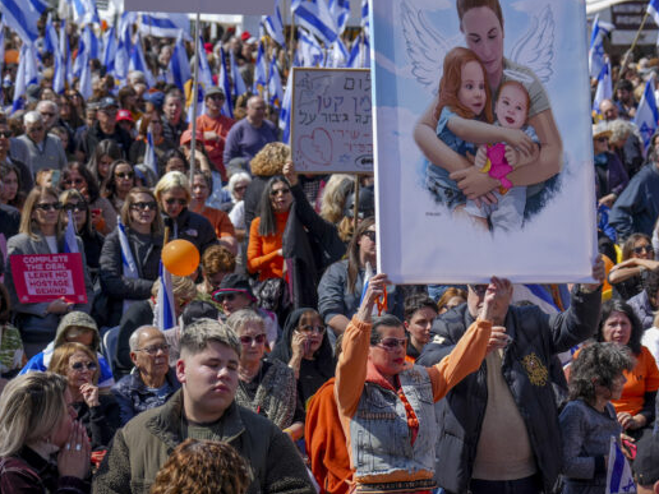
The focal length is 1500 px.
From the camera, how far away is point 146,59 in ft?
83.9

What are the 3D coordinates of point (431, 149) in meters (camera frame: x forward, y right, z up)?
(4.58, 0.31, 0.30)

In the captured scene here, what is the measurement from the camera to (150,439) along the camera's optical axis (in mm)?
4394

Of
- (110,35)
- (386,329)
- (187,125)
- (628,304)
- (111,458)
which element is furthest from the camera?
(110,35)

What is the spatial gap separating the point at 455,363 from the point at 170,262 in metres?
3.05

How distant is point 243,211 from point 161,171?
3.01 m

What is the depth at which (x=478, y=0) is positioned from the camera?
4704 mm

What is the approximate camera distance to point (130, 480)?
440 centimetres

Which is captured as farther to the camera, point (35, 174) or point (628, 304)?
point (35, 174)

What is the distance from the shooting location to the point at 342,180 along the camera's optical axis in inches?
393

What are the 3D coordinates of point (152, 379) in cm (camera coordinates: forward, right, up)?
(637, -73, -55)

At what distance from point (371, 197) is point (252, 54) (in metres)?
15.5

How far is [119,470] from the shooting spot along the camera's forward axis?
4415mm

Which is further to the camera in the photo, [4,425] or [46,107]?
[46,107]

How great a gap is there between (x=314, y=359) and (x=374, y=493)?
1920mm

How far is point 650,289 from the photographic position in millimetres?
8338

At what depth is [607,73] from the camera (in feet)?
58.7

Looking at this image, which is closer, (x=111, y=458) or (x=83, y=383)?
(x=111, y=458)

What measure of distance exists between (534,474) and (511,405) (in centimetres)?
30

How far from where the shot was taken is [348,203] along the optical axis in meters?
10.0

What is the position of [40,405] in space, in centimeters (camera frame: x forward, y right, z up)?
(466, -88, -48)

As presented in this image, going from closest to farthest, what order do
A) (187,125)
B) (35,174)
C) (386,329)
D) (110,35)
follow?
1. (386,329)
2. (35,174)
3. (187,125)
4. (110,35)

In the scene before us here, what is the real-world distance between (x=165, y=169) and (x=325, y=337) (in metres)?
5.89
